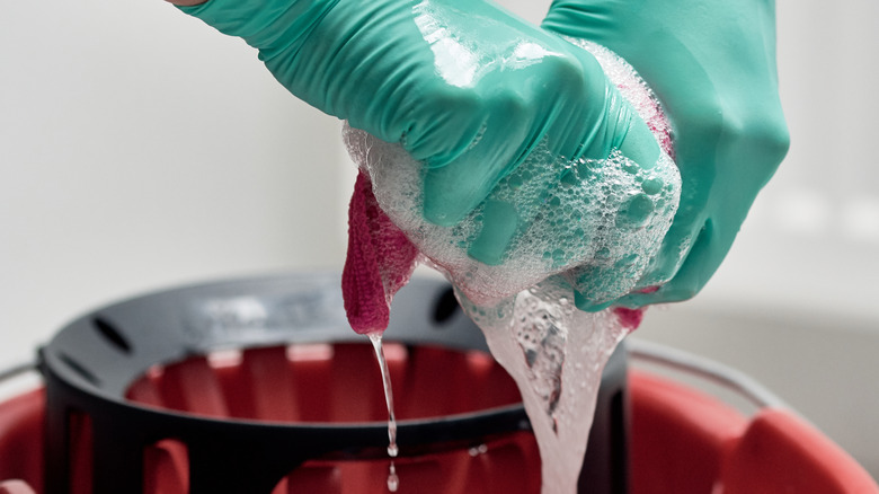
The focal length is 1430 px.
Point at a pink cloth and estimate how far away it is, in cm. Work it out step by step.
Location: (400, 256)
Opposite edges: (342, 279), (671, 139)
Apparent size = √((671 - 342)² + (279 - 139)²) = 358 px
Actual size ≈ 14.0 cm
Depth = focal length × actual size / apparent size = 1430 × 14.0 / 358 = 55.9 cm
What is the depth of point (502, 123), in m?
0.493
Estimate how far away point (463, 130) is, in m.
0.486
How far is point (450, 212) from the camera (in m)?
0.506
